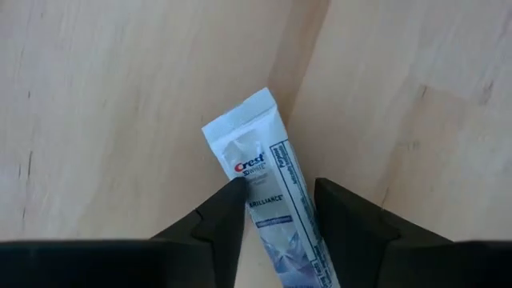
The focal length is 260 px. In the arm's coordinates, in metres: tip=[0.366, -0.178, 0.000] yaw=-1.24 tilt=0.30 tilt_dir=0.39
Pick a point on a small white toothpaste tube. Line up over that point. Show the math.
Small white toothpaste tube: at (246, 135)
Spot straight below the gripper: (282, 191)
Gap right in the picture ~ -0.014 m
Gap up in the picture ~ 0.024 m
Picture right, in the arm's axes = (cos(yaw), sin(yaw)) = (cos(-1.24), sin(-1.24)) = (0.325, -0.946)
Picture up, in the arm's axes = (-sin(yaw), cos(yaw)) = (0.946, 0.325)
Move = gap right * picture right + gap up * picture up = -0.014 * (0.325, -0.946) + 0.024 * (0.946, 0.325) = (0.018, 0.021) m
New position = tip + move = (0.366, -0.178) + (0.018, 0.021) = (0.384, -0.157) m
Length of the move = sqrt(0.018**2 + 0.021**2) = 0.028 m
Lined up before moving (within 0.02 m)? 0.028 >= 0.02, so no
